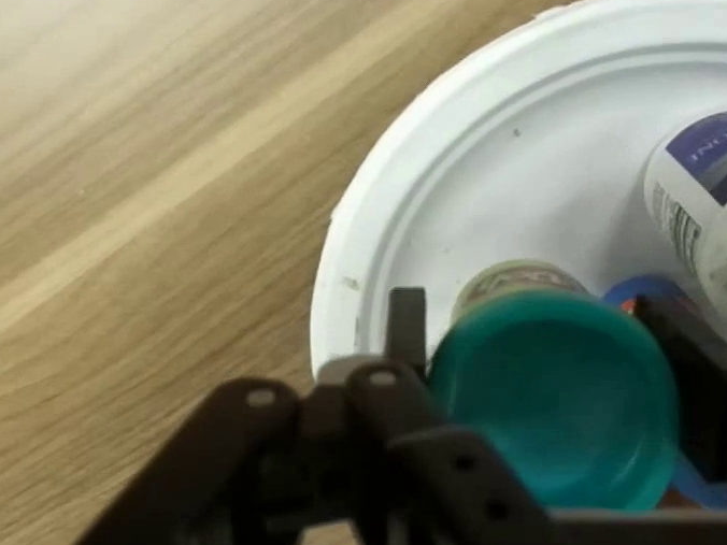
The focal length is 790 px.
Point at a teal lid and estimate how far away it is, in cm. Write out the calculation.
Position in the image: (559, 406)
Endpoints: (476, 307), (668, 486)
Span in pixels = √((668 - 476)² + (486 - 307)²) = 262 px
True span ≈ 4.9 cm
Distance = focal length × true span / span in pixels = 790 × 4.9 / 262 = 14.8 cm
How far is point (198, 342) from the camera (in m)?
0.268
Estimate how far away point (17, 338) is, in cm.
27.0
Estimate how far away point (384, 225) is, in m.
0.231
